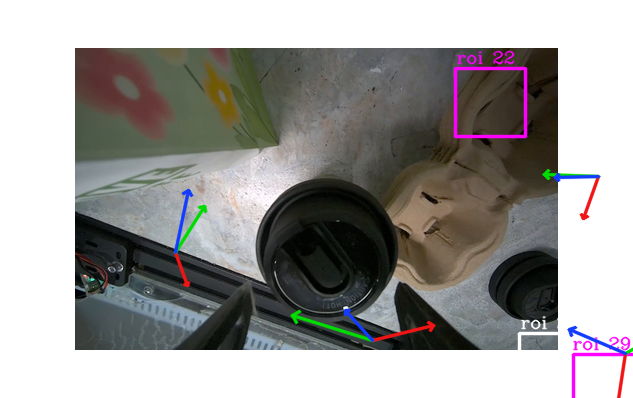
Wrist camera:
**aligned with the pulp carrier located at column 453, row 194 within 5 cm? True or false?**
False.

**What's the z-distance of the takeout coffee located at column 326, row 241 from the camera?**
Approx. 8.8 cm.

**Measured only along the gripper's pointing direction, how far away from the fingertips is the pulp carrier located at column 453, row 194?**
Approx. 7.4 cm.

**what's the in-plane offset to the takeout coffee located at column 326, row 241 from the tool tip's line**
0.3 cm to the right / 2.9 cm up.

